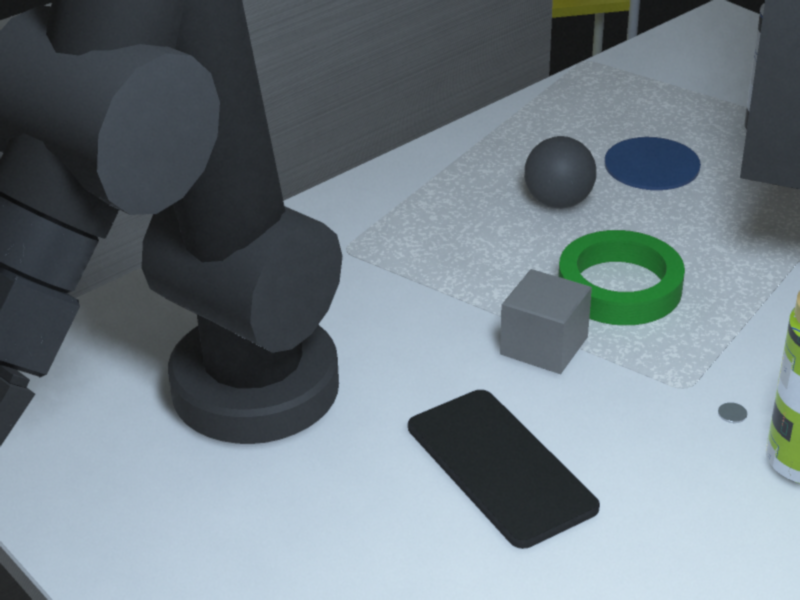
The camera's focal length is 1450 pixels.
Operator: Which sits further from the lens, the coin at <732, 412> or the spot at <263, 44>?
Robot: The spot at <263, 44> is further away.
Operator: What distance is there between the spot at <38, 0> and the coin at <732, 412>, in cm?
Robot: I get 318 cm.
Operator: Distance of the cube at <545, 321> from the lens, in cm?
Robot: Approximately 114 cm.
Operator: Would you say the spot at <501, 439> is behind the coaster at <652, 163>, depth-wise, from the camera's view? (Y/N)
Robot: N
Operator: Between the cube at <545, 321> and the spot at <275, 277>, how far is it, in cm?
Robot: Close to 23 cm.
